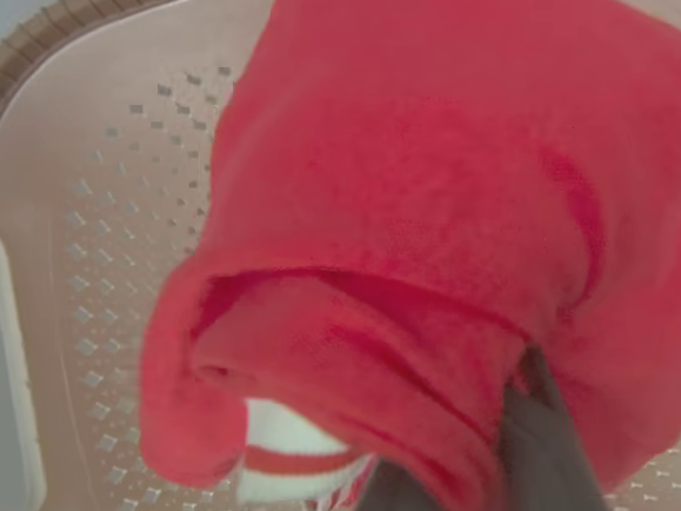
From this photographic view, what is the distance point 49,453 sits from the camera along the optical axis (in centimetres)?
22.4

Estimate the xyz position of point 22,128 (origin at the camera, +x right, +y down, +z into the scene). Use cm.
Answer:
(-10.8, -4.4, 23.7)

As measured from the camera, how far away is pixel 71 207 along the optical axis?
0.262 meters

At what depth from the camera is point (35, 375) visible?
0.760 feet

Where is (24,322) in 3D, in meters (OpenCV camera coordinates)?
(-0.107, 0.024, 0.232)

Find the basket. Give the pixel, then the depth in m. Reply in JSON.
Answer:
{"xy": [95, 172], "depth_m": 0.270}

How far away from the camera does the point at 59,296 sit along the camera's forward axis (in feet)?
0.824

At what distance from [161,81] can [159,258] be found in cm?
8.8

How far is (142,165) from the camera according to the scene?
0.951 ft

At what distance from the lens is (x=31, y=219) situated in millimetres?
243

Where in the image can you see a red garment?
(460, 151)

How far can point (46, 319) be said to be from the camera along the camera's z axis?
0.242m

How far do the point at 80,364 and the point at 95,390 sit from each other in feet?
0.040

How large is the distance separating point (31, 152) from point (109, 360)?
0.283 feet

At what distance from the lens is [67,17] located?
0.221m
